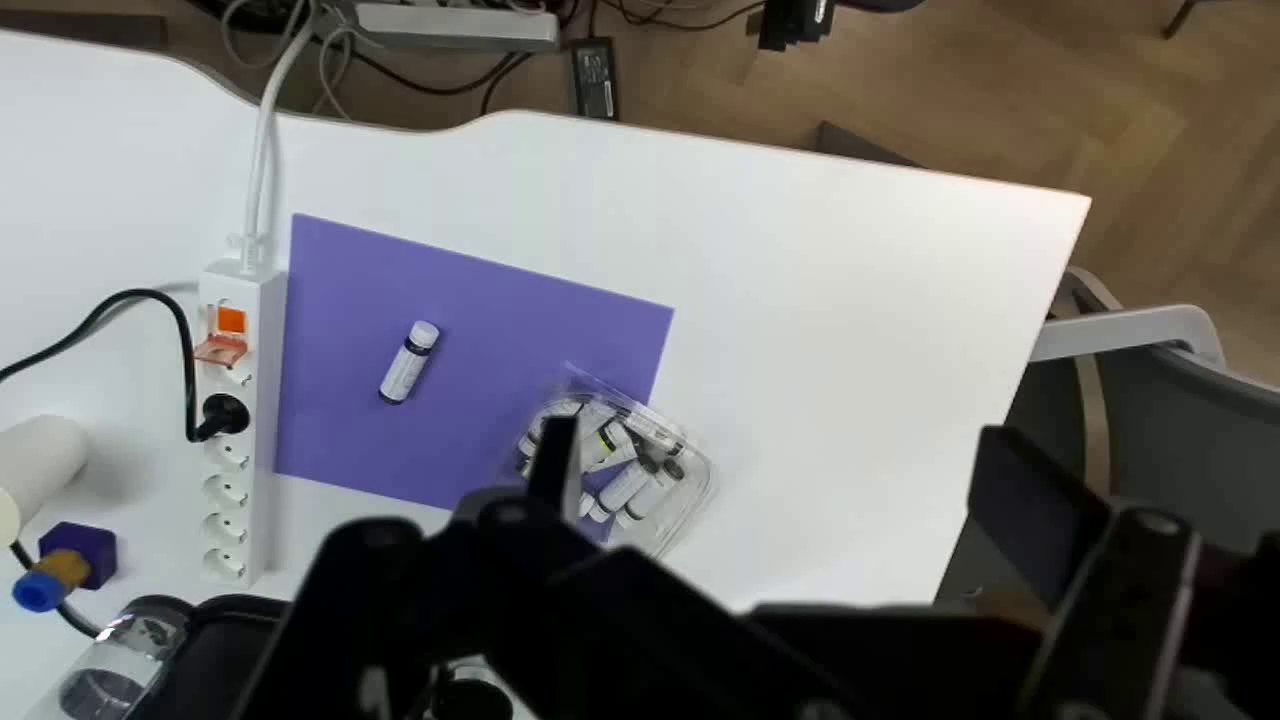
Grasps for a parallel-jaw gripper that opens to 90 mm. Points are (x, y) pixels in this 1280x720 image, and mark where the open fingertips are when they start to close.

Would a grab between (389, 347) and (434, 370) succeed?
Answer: Yes

